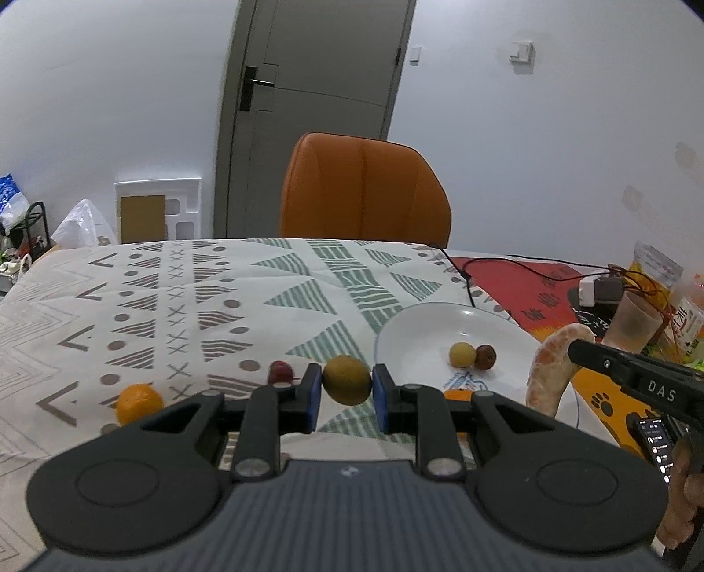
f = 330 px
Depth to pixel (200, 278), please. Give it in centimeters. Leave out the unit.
37.3

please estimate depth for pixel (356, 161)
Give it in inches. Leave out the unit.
30.6

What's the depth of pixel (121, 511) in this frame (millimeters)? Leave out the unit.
38

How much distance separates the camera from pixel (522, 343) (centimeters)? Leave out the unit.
33.0

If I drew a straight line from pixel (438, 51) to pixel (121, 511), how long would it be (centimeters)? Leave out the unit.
172.1

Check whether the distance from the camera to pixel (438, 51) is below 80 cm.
no

